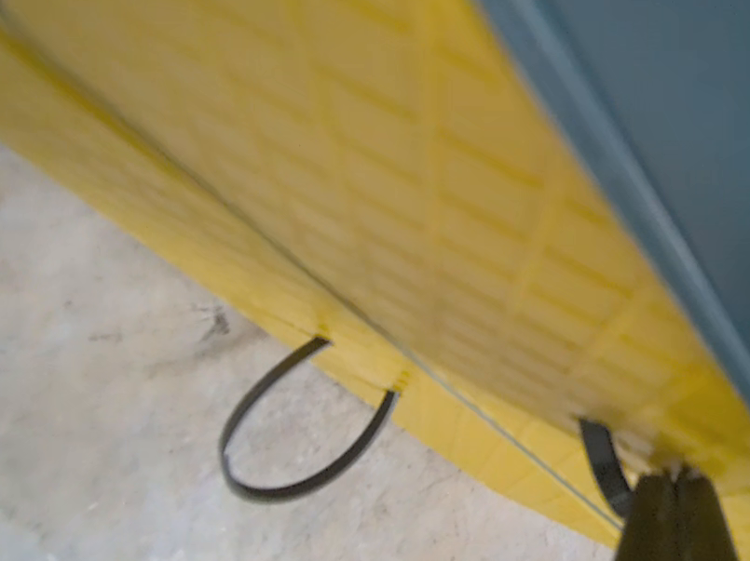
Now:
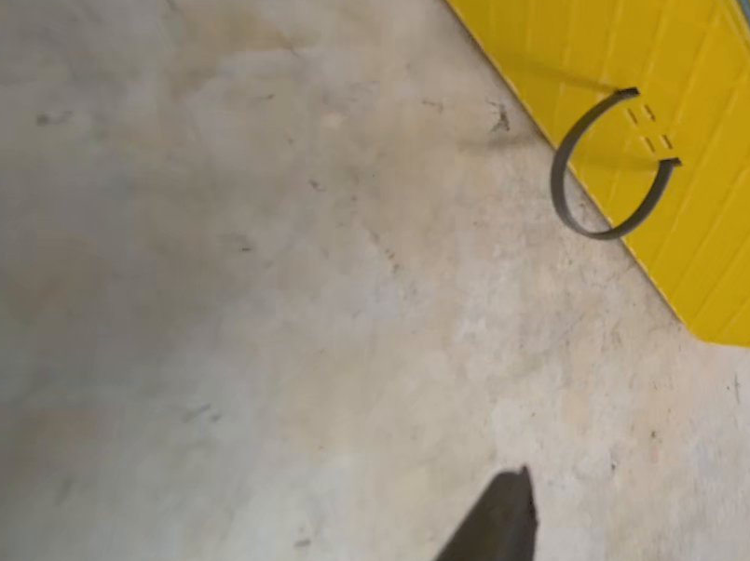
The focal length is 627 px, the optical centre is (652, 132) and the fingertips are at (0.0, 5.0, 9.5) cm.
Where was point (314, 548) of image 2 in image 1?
out of view
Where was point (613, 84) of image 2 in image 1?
[309, 330]
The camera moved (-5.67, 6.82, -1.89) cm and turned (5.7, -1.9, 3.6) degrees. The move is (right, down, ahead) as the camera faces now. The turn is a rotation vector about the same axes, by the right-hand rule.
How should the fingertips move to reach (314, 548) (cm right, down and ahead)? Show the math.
In image 1: out of view, so can't triangulate
Depth ≈ 12.3 cm
Right of the camera ≈ -6.7 cm
Down from the camera ≈ 7.7 cm
Offset = (right, down, depth) - fingertips = (-6.7, 7.7, 12.3) - (0.0, 5.0, 9.5) = (-6.7, 2.7, 2.8) cm
Is that point where the fingertips would close? no
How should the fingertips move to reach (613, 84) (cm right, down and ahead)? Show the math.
In image 1: (309, 330)
Lens distortion: small
With the camera's turn undone = (309, 330) rotated by (-5.7, 1.9, -3.6) degrees = (338, 418)
Disparity in y = 418 - 84 = 334 px
Pixels from centre = 418 - 132 = 286 px
Depth = (focal length · move down - pixels from centre · move ahead) / disparity = (627 · 6.82 - 286 · (-1.89)) / 334 = (4276.14 - (-540.54)) / 334 = 4816.68 / 334 = 14.4 cm
Right of the camera = (x - centre x) · depth / focal length = (613 - 652) · 14.4 / 627 = -0.9 cm
Down from the camera = (y - centre y) · depth / focal length = (84 - 132) · 14.4 / 627 = -1.1 cm
Offset = (right, down, depth) - fingertips = (-0.9, -1.1, 14.4) - (0.0, 5.0, 9.5) = (-0.9, -6.1, 4.9) cm
Is that point where the fingertips would close? no
